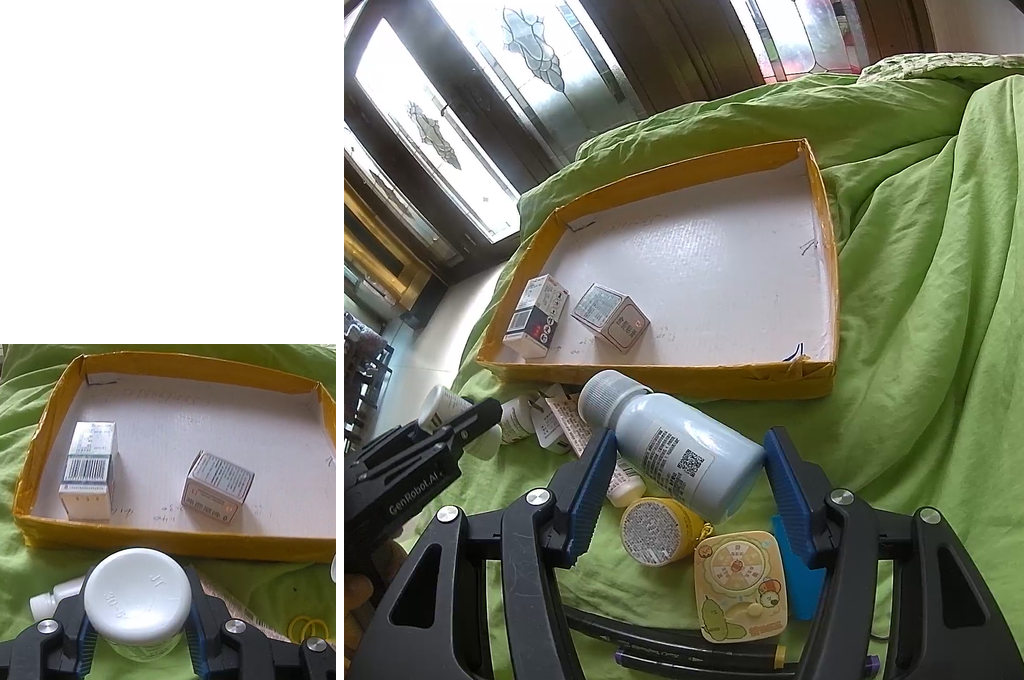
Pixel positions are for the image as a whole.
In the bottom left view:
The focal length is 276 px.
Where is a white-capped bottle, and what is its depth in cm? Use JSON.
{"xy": [137, 602], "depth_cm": 7.7}
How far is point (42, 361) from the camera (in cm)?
31.2
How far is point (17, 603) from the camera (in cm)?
16.8
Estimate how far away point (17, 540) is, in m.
0.191
